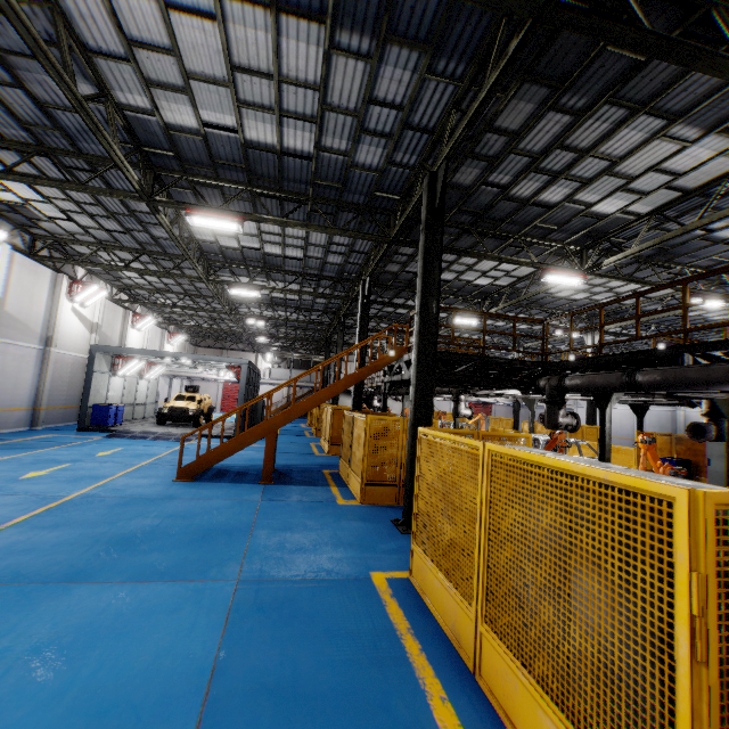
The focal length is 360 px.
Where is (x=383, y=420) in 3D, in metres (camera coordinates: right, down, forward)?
(0.50, 1.49, 9.62)

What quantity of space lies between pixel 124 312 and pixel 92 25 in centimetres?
2344

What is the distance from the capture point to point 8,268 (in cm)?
1563

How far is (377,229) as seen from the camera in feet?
45.8

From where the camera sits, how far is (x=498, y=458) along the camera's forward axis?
11.7 ft

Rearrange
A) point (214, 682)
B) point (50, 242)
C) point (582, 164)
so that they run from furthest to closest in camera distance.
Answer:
point (50, 242) → point (582, 164) → point (214, 682)

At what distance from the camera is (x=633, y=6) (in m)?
5.29

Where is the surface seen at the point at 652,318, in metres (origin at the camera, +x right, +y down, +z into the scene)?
(14.97, -2.40, 18.97)

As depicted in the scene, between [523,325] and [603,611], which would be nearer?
[603,611]

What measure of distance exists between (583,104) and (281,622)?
35.2ft

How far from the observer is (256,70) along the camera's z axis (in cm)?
750

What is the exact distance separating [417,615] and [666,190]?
41.7 ft

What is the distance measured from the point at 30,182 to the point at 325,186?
8.31 m

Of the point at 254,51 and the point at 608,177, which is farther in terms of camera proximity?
the point at 608,177

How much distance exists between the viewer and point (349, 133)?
9086mm

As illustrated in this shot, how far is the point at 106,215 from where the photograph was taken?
47.7ft

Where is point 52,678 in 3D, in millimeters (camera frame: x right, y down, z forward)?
(-2688, 2707, 3145)

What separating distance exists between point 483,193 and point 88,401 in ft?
68.4

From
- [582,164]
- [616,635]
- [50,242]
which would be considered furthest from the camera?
[50,242]

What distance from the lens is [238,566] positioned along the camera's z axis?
543cm

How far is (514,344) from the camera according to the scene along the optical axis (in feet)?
36.1

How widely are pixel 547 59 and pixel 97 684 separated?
10.8m

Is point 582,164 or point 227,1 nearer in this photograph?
point 227,1
